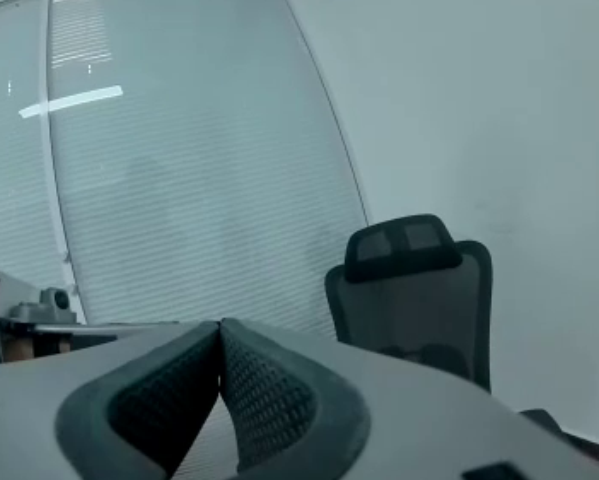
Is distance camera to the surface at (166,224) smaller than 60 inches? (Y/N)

Y

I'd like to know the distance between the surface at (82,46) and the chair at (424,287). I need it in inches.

58.2 inches

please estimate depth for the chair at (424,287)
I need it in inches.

32.3 inches

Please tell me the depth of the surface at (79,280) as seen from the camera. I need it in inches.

24.8 inches

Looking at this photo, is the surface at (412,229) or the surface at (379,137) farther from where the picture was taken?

The surface at (379,137)

